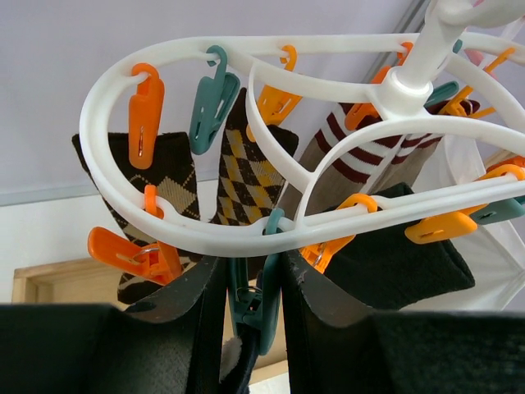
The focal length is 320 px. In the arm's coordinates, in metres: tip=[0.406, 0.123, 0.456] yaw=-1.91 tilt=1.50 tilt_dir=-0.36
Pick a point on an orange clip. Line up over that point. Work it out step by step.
Orange clip: at (144, 103)
Where the gripper would land: (254, 243)
Error right in the image ≈ -0.057 m
Error up in the image ≈ 0.048 m
Image right, in the arm's axes = (cos(yaw), sin(yaw)) = (cos(-1.91), sin(-1.91)) = (-0.333, -0.943)
Image up, in the arm's axes = (-sin(yaw), cos(yaw)) = (0.943, -0.333)
Move = error right × image right + error up × image up = -0.057 × (-0.333, -0.943) + 0.048 × (0.943, -0.333) = (0.064, 0.038) m
New position = tip + move = (0.406, 0.123) + (0.064, 0.038) = (0.470, 0.161) m
Distance to move = √(0.064² + 0.038²) = 0.074 m
Lined up before the move (within 0.02 m)? 0.074 ≥ 0.02, so no
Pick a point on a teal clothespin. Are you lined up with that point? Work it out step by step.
Teal clothespin: at (217, 92)
Where the gripper would land: (254, 243)
Error right in the image ≈ -0.026 m
Error up in the image ≈ 0.073 m
Image right, in the arm's axes = (cos(yaw), sin(yaw)) = (cos(-1.91), sin(-1.91)) = (-0.333, -0.943)
Image up, in the arm's axes = (-sin(yaw), cos(yaw)) = (0.943, -0.333)
Move = error right × image right + error up × image up = -0.026 × (-0.333, -0.943) + 0.073 × (0.943, -0.333) = (0.077, 0.000) m
New position = tip + move = (0.406, 0.123) + (0.077, 0.000) = (0.483, 0.123) m
Distance to move = √(0.077² + 0.000²) = 0.077 m
Lined up (within 0.02 m)? 0.077 ≥ 0.02, so no
